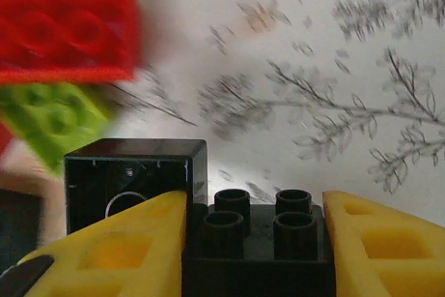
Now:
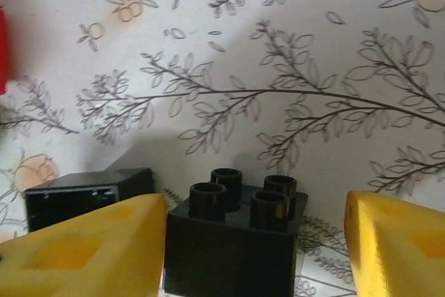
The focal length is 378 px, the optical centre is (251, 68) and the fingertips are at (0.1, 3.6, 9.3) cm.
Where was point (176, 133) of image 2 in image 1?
[293, 139]
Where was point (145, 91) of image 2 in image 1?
[267, 97]
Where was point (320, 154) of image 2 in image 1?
[428, 176]
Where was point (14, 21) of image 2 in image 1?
[146, 15]
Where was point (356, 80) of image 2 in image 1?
out of view
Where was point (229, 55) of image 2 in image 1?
[353, 76]
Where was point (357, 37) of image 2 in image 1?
out of view
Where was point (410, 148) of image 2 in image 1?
out of view
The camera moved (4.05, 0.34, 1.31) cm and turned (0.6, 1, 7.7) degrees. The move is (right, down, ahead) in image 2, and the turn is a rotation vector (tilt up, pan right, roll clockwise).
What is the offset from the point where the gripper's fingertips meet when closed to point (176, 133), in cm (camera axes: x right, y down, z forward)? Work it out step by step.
Match in image 1: (293, 139)
Lens distortion: small
With the camera's turn undone = (293, 139) rotated by (-0.6, -1, -7.7) degrees = (296, 137)
Shift in x = 296 - 176 = 120 px
Pixels from centre = 296 - 251 = 45 px
Depth = (focal length * move right - pixels from centre * move ahead) / shift = (378 * 4.05 - 45 * 1.31) / 120 = (1530.9 - 58.95) / 120 = 1471.95 / 120 = 12.3 cm
Right of the camera = (x - centre x) * depth / focal length = (176 - 251) * 12.3 / 378 = -2.4 cm
Down from the camera = (y - centre y) * depth / focal length = (133 - 68) * 12.3 / 378 = 2.1 cm
Offset = (right, down, depth) - fingertips = (-2.4, 2.1, 12.3) - (0.1, 3.6, 9.3) = (-2.5, -1.5, 3.0) cm
Between the fingers? no
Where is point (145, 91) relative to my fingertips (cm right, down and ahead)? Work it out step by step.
Match in image 1: (267, 97)
Lens distortion: small
With the camera's turn undone = (267, 97) rotated by (-0.6, -1, -7.7) degrees = (264, 99)
Shift in x = 264 - 145 = 119 px
Pixels from centre = 264 - 251 = 13 px
Depth = (focal length * move right - pixels from centre * move ahead) / shift = (378 * 4.05 - 13 * 1.31) / 119 = (1530.9 - 17.03) / 119 = 1513.87 / 119 = 12.7 cm
Right of the camera = (x - centre x) * depth / focal length = (145 - 251) * 12.7 / 378 = -3.6 cm
Down from the camera = (y - centre y) * depth / focal length = (91 - 68) * 12.7 / 378 = 0.8 cm
Offset = (right, down, depth) - fingertips = (-3.6, 0.8, 12.7) - (0.1, 3.6, 9.3) = (-3.7, -2.8, 3.4) cm
Between the fingers? no
